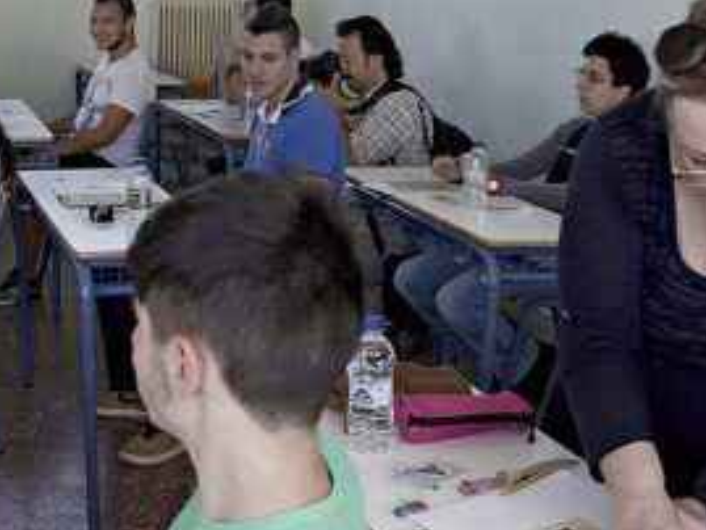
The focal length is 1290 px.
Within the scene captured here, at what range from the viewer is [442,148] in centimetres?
538

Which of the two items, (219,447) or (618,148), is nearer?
(219,447)

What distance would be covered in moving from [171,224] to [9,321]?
4256mm

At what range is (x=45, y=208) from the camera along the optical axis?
3.80 m

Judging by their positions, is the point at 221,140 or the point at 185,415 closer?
the point at 185,415

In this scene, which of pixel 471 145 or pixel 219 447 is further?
pixel 471 145

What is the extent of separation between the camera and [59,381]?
14.6 feet

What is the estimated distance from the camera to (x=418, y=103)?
5.24 meters

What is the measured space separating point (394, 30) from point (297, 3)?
1599 mm

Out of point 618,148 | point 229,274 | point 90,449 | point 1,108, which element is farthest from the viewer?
point 1,108

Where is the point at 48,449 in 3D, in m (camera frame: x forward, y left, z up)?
(3.84, 0.92, -0.56)

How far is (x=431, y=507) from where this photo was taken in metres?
1.73

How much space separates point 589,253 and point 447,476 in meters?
0.37

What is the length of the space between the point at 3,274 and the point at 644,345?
4.51 meters

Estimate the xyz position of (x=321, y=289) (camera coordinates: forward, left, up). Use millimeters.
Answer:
(1130, 28, -22)

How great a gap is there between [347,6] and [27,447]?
4430 mm

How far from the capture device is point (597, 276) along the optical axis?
1.80 meters

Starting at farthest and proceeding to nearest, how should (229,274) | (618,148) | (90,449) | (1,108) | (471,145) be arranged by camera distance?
(1,108) → (471,145) → (90,449) → (618,148) → (229,274)

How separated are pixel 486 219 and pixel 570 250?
2.16 metres

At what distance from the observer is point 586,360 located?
1.80 m

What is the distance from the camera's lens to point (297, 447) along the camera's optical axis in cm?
112

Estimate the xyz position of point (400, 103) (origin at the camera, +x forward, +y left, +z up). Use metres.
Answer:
(5.21, -0.19, 0.64)

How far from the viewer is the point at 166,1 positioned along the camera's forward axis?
8.48m
